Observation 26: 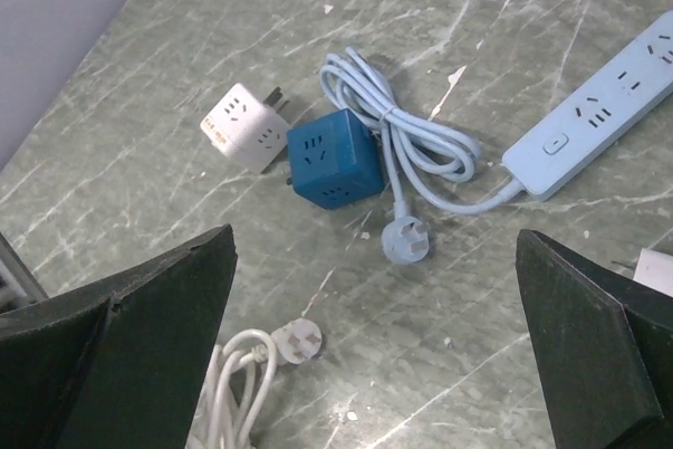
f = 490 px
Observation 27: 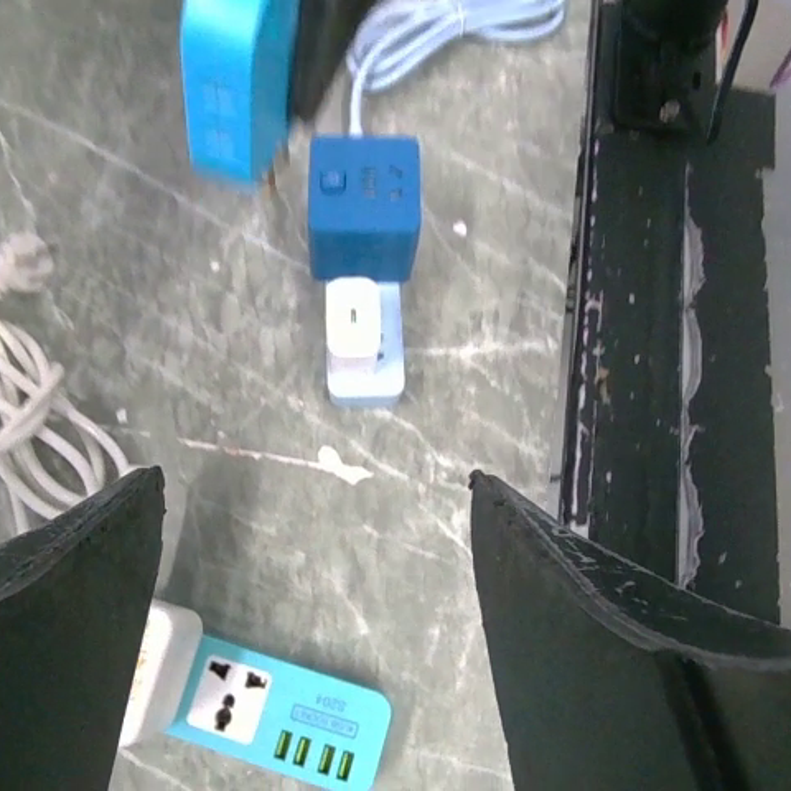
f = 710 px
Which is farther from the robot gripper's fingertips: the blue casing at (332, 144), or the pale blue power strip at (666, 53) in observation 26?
The pale blue power strip.
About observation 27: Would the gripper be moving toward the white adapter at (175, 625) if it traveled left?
Yes.
